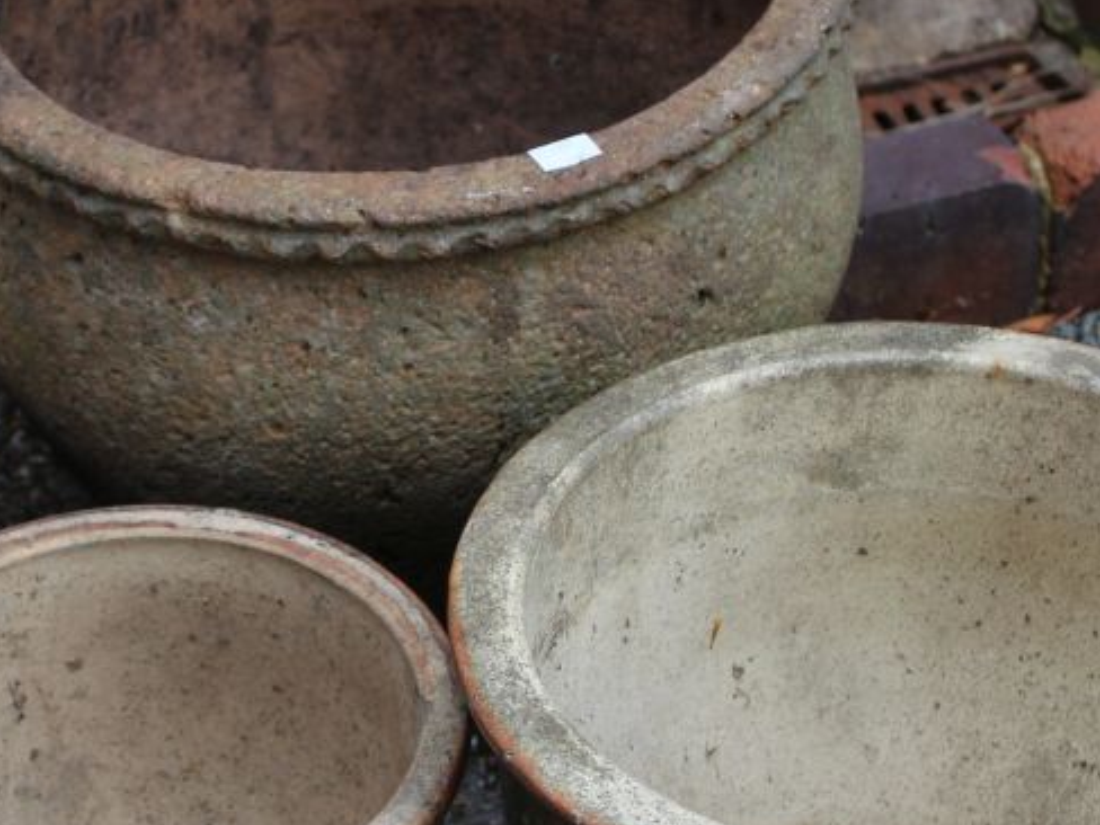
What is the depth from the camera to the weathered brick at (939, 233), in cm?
391.0
